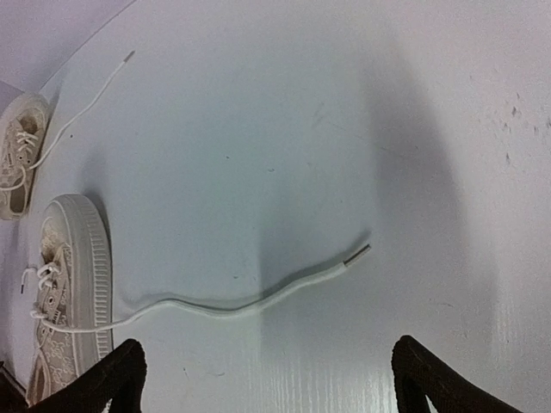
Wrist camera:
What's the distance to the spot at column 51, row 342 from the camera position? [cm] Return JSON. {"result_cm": 20.0}
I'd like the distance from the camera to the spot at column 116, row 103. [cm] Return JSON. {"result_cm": 33.1}
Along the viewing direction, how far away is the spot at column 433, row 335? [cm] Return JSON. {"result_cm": 13.7}
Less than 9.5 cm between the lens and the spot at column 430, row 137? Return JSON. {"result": false}
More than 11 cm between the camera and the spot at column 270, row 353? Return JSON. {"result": true}
